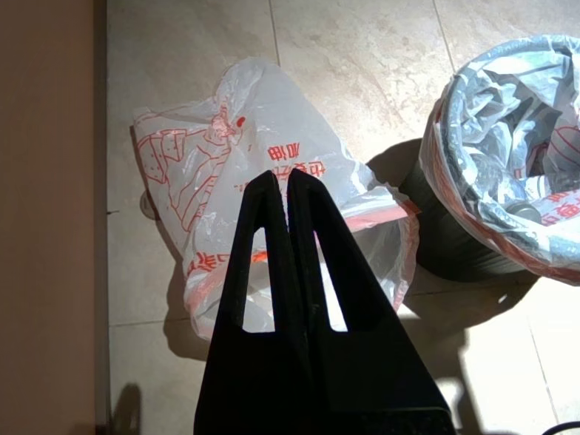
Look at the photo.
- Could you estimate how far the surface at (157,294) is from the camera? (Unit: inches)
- 25.7 inches or so.
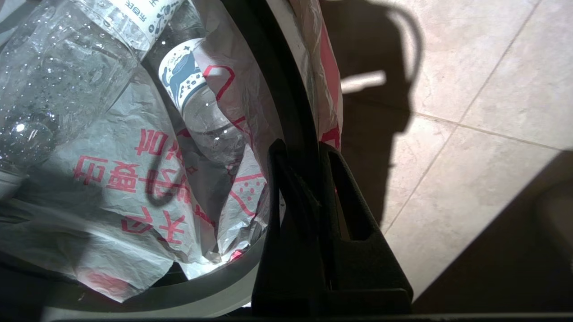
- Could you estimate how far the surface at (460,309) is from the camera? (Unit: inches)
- 27.8 inches or so.
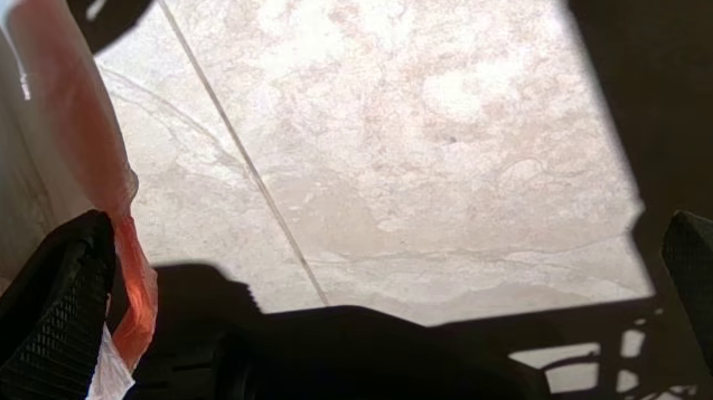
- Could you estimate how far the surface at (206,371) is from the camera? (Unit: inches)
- 17.8 inches or so.
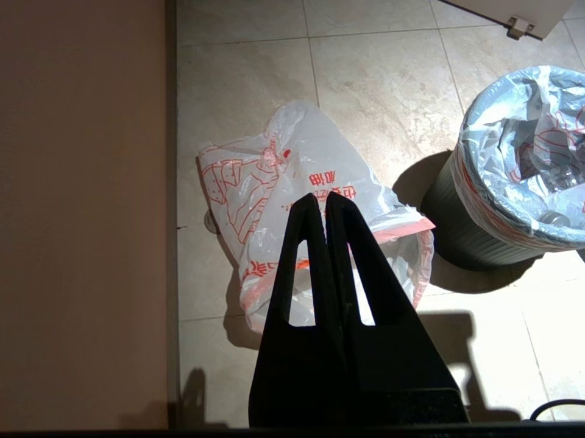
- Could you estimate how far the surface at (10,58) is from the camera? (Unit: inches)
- 9.0 inches or so.
